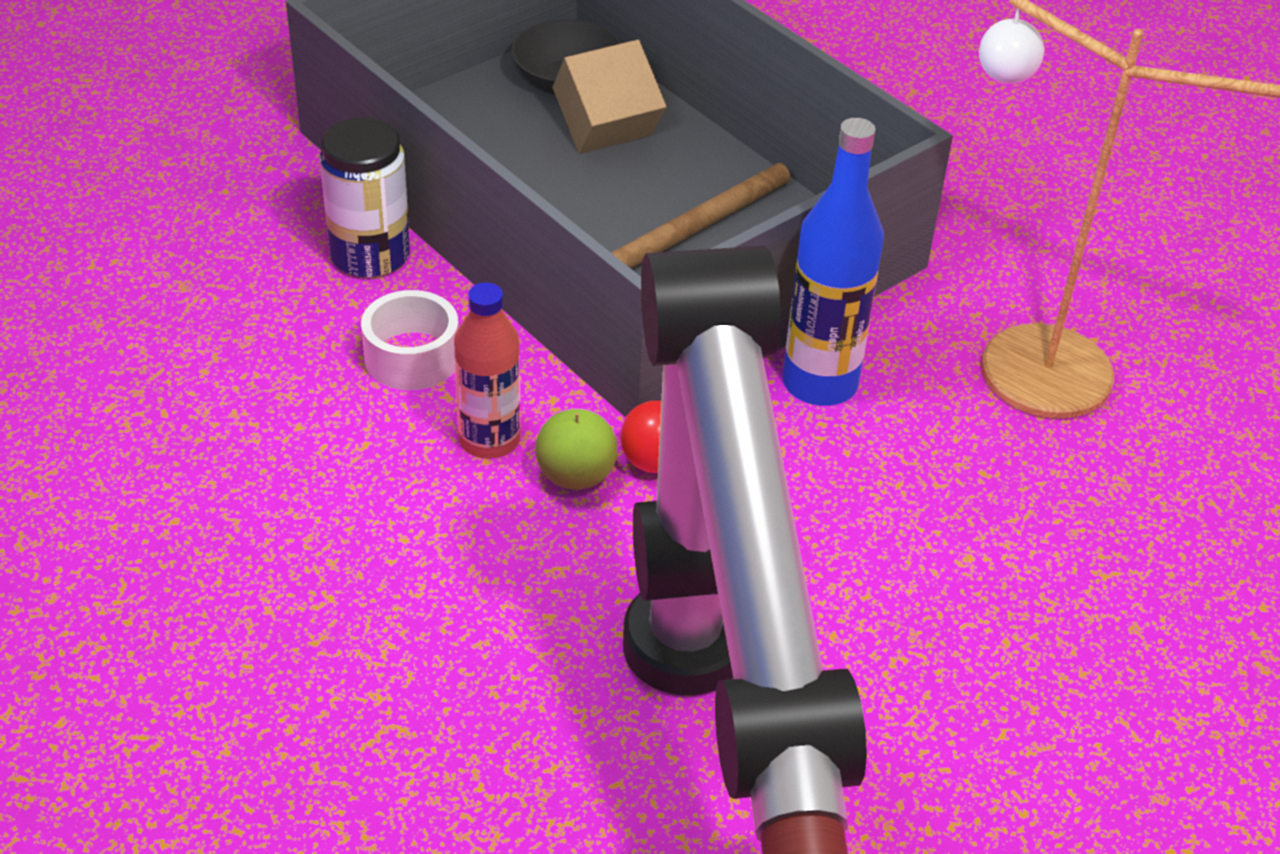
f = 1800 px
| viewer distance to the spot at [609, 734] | 1.47 m |
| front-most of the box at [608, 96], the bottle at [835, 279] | the bottle |
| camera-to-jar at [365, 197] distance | 1.79 m |
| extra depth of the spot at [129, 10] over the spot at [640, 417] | 0.56 m |
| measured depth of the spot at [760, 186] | 1.96 m |
